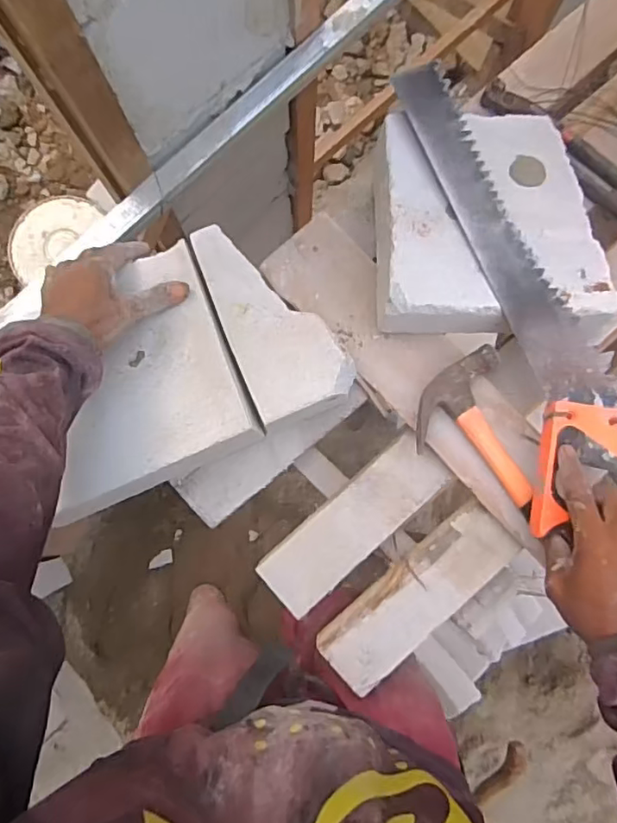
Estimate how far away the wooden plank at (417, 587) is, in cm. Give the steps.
Edges: (336, 671), (496, 521)
Physical size ≈ 22.1 cm
Apparent size = sqrt((496 - 336)^2 + (671 - 521)^2) = 219 px
Focal length ≈ 570 px
Distance = focal length * physical size / apparent size = 570 * 22.1 / 219 = 57.5 cm
